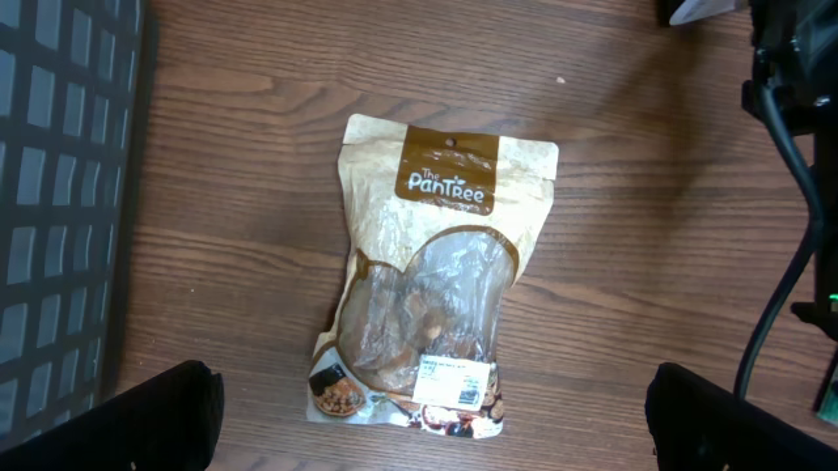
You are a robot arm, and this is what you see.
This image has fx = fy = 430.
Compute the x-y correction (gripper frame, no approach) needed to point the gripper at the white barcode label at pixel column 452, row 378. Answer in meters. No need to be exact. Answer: It's 0.02 m to the right and 0.15 m down in the gripper's frame.
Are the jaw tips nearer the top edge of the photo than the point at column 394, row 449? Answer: Yes.
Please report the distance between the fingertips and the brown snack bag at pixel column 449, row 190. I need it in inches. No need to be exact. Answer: 8 in from the fingertips.
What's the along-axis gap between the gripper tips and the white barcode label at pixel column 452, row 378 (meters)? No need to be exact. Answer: Roughly 0.15 m.
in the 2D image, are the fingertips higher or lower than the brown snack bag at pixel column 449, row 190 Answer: The fingertips are lower in the 2D image.
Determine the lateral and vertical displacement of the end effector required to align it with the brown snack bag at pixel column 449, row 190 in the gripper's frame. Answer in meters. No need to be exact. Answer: To line the gripper up with the brown snack bag at pixel column 449, row 190 in its own frame, it should move 0.02 m to the right and 0.03 m down.
